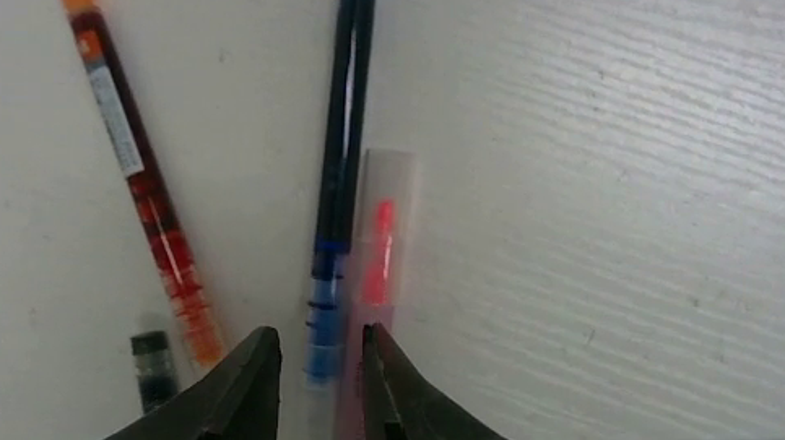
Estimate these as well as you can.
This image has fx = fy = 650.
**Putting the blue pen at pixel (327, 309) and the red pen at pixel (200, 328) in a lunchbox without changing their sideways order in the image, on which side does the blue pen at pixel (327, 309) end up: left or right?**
Right.

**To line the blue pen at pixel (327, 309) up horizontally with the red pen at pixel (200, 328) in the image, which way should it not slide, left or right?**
Right.

